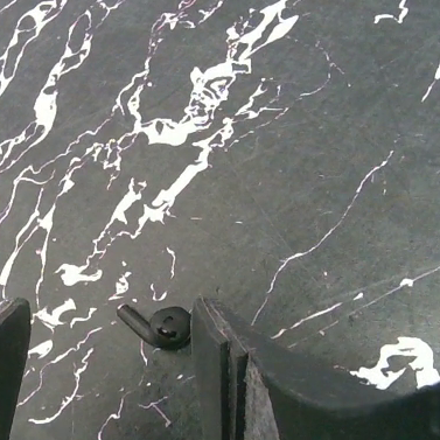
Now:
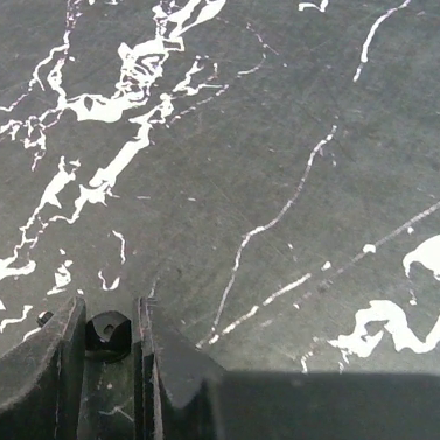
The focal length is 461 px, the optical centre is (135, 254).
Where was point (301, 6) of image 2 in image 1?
[377, 18]
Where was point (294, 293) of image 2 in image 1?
[322, 320]
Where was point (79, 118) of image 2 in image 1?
[150, 141]
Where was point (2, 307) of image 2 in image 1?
[74, 307]
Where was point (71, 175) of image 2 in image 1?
[138, 195]
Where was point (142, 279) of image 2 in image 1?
[186, 293]
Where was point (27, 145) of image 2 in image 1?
[105, 166]
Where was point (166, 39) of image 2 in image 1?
[235, 61]
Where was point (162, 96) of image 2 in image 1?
[225, 120]
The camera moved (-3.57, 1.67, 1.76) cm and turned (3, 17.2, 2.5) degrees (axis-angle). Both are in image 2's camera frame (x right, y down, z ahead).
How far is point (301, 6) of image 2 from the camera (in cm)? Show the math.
In image 1: (377, 18)
Lens distortion: too large to triangulate
Depth by eye ≈ 19.4 cm
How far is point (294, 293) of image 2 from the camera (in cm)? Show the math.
In image 1: (322, 320)
Lens distortion: small
Without the rotation = (322, 320) rotated by (-3, -17.2, -2.5) degrees = (178, 335)
Parallax in x = 178 − 294 = -116 px
Pixels from centre = 178 − 135 = 43 px
Depth = (focal length × move right − pixels from centre × move ahead) / parallax = (461 × (-3.57) − 43 × 1.76) / (-116) = (-1645.77 − 75.68) / (-116) = -1721.45 / (-116) = 14.8 cm
